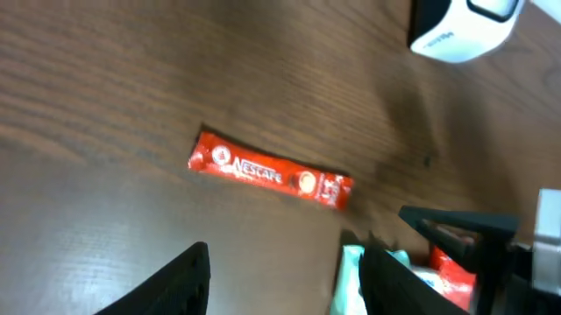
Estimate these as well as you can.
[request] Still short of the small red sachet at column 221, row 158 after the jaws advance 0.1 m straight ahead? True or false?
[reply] True.
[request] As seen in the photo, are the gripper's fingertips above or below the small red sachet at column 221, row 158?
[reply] Below.
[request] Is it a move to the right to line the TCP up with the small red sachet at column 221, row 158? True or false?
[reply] False.
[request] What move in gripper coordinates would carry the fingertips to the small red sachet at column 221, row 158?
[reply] Left: 0.052 m, down: 0.036 m and forward: 0.147 m.
